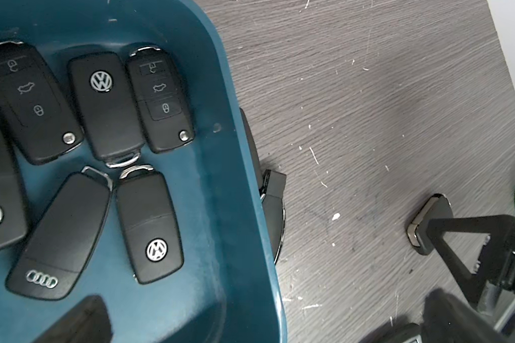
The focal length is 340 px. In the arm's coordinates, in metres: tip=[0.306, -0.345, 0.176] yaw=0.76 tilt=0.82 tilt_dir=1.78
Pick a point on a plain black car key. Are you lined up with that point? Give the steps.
Plain black car key: at (148, 218)
Where the gripper would land if lowered vertically: (152, 251)
Error right in the image ≈ -0.005 m
Error up in the image ≈ 0.020 m
Image right, in the arm's axes = (cos(yaw), sin(yaw)) = (cos(0.76), sin(0.76)) = (0.725, 0.689)
Image up, in the arm's axes = (-sin(yaw), cos(yaw)) = (-0.689, 0.725)
Move = error right · image right + error up · image up = -0.005 · (0.725, 0.689) + 0.020 · (-0.689, 0.725) = (-0.017, 0.011) m
Target = tip + move = (0.306, -0.345) + (-0.017, 0.011) = (0.289, -0.334) m
Length of the move = √((-0.017)² + 0.011²) = 0.02025 m
Lined up (within 0.02 m)? 0.02025 ≥ 0.02, so no
